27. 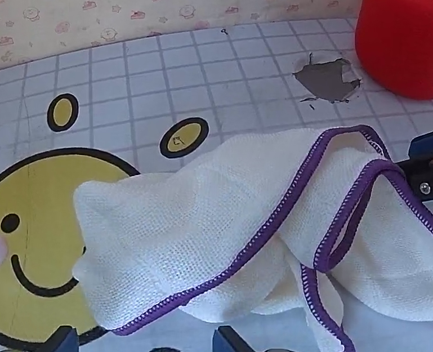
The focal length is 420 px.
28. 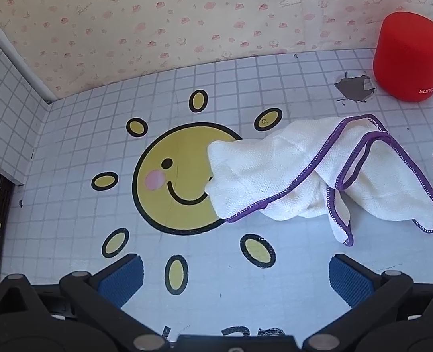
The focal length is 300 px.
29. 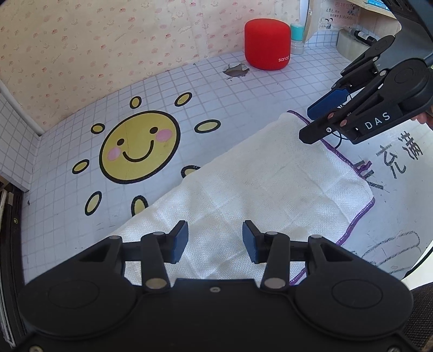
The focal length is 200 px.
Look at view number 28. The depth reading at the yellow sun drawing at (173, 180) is 27.8 cm.
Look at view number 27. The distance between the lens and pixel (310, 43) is 28.9 cm.
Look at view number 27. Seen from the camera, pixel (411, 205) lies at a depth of 17.1 cm.
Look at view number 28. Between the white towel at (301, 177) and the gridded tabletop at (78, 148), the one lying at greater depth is the gridded tabletop.
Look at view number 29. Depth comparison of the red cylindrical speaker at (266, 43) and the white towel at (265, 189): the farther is the red cylindrical speaker.
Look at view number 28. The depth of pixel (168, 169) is 28.5 cm.
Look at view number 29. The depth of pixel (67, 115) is 30.6 cm.
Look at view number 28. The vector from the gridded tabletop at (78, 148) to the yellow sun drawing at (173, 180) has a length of 14.0 cm.
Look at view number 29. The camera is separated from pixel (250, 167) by 20.2 cm.
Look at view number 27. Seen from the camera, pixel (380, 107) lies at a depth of 25.4 cm.
